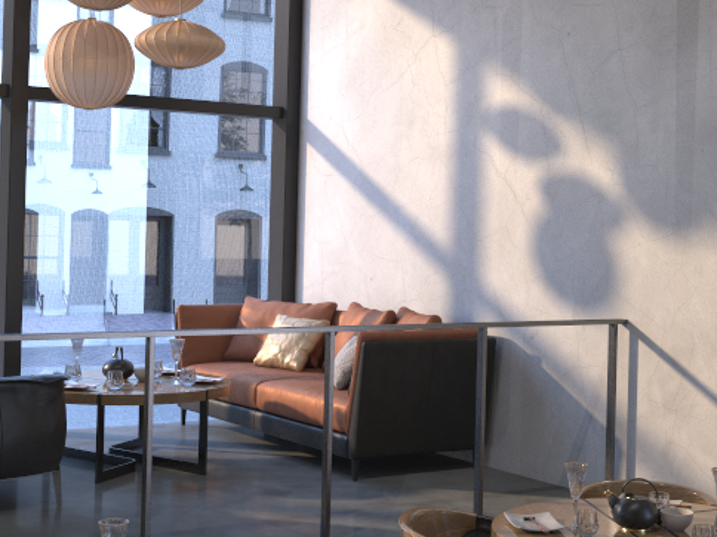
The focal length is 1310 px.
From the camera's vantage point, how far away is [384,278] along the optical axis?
7834 millimetres

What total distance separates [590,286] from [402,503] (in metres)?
1.37

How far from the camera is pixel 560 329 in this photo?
648 cm

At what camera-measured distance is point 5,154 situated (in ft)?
25.5

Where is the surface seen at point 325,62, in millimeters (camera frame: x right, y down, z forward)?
(-213, -1327, 8433)

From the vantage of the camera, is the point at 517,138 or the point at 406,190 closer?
the point at 517,138

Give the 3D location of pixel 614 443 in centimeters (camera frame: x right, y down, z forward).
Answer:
(118, 81, 607)

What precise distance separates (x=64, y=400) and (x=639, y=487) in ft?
8.25

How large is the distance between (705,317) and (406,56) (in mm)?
2741

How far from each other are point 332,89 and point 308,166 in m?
0.56

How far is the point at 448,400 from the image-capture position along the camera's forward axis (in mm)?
6709

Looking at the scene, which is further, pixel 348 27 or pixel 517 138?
pixel 348 27

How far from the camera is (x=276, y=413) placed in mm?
7139

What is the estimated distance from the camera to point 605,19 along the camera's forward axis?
20.4 ft

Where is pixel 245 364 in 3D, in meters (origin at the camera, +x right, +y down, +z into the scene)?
(-0.68, 0.58, 7.97)

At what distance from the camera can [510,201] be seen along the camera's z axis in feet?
22.4

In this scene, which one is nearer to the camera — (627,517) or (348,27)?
(627,517)

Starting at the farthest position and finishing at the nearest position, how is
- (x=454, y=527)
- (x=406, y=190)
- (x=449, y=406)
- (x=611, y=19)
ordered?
1. (x=406, y=190)
2. (x=449, y=406)
3. (x=611, y=19)
4. (x=454, y=527)

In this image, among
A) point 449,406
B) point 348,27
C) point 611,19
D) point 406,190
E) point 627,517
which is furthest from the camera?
point 348,27

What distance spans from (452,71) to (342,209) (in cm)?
137

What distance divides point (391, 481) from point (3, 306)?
2677 mm

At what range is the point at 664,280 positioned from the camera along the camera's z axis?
19.3 feet

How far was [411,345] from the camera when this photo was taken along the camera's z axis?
6.53 meters
